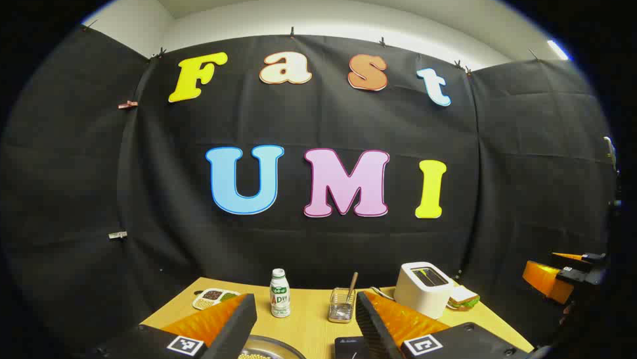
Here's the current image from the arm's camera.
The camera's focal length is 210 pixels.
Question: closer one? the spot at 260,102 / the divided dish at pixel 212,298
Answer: The divided dish at pixel 212,298

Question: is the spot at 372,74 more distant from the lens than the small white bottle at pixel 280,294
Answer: Yep

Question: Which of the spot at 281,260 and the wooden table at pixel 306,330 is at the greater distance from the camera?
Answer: The spot at 281,260

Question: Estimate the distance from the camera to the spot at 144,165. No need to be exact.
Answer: 77 centimeters

